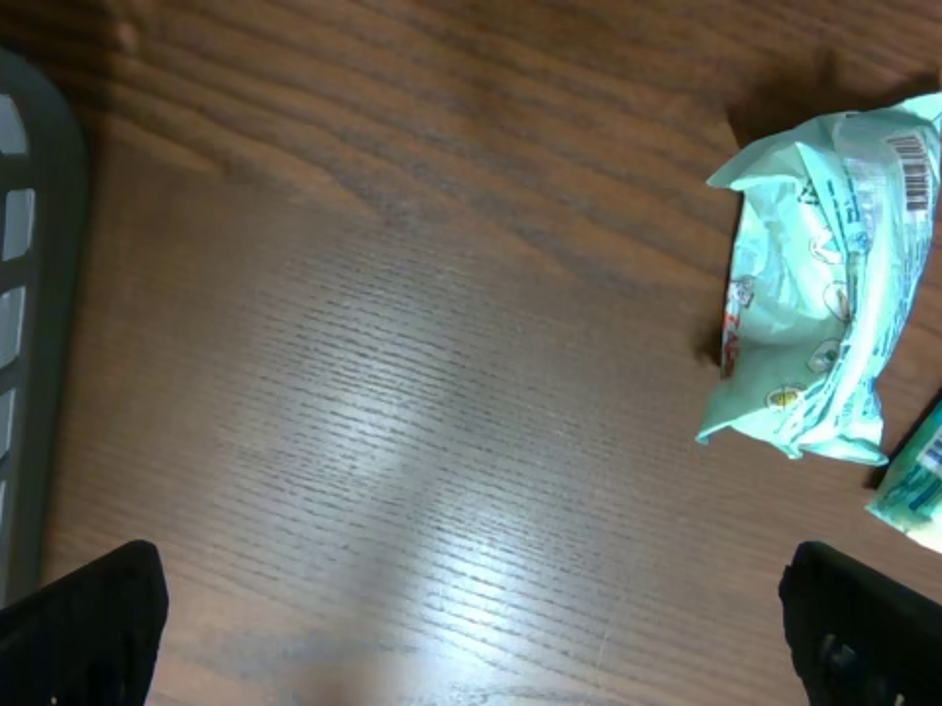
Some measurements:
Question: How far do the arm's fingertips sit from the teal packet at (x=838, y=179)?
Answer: ~16.1 cm.

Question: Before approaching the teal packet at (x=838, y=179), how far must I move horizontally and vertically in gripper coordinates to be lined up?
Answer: Right 10.7 cm and up 3.7 cm.

